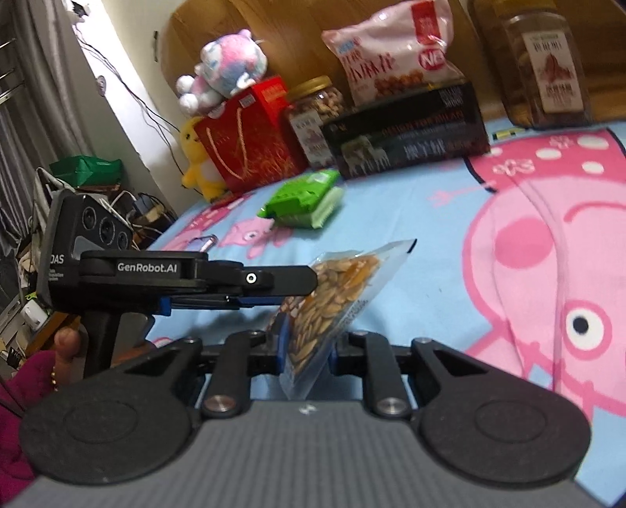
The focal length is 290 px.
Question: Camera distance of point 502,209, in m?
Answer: 0.177 meters

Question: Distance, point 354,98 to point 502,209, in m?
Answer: 0.372 meters

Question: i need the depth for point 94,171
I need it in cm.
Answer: 74.5 centimeters

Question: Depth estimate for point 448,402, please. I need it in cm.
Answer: 5.1 centimeters

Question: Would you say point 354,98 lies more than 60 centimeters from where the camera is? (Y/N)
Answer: N

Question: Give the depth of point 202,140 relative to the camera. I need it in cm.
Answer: 58.9 centimeters

